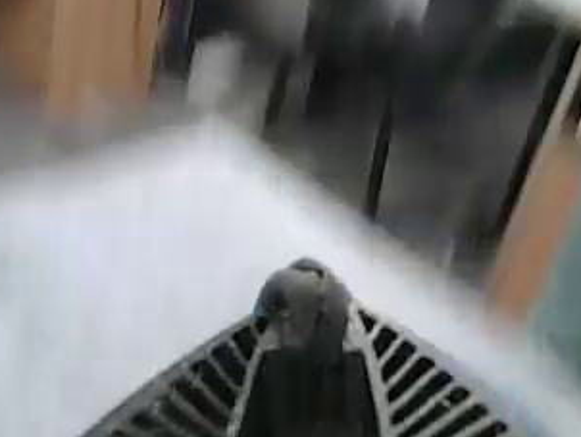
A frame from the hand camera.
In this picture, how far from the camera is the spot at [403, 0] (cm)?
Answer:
roughly 232.1cm
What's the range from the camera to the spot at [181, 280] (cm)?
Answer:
roughly 68.0cm
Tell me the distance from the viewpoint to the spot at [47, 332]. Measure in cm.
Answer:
roughly 60.1cm
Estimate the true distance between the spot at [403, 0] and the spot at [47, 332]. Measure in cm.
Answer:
roughly 190.1cm
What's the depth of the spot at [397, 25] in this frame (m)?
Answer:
roughly 2.308m
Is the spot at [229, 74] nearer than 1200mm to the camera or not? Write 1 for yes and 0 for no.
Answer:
0
